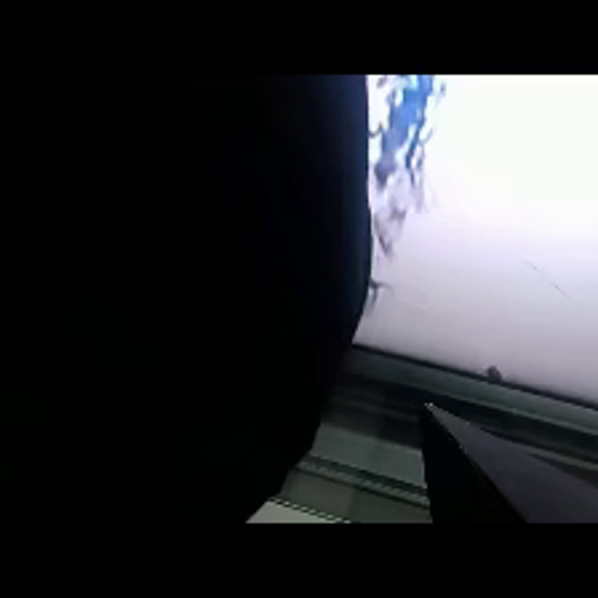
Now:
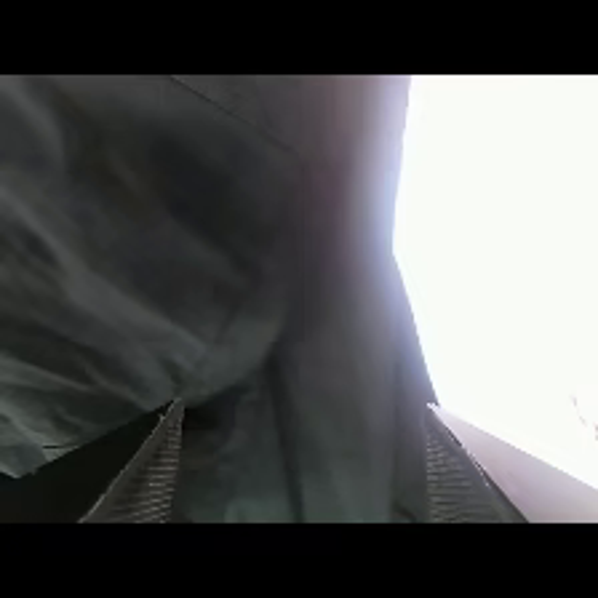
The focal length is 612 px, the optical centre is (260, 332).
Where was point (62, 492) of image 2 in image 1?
on the gripper
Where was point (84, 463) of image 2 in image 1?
on the gripper
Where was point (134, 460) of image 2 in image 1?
on the gripper
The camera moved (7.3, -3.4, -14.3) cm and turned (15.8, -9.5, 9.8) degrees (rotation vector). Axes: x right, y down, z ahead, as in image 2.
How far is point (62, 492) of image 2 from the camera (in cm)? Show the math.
Match in image 1: it moves with the camera, so can't triangulate
Estimated depth ≈ 11.5 cm
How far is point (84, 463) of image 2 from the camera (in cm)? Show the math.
Match in image 1: it moves with the camera, so can't triangulate
Estimated depth ≈ 12.8 cm
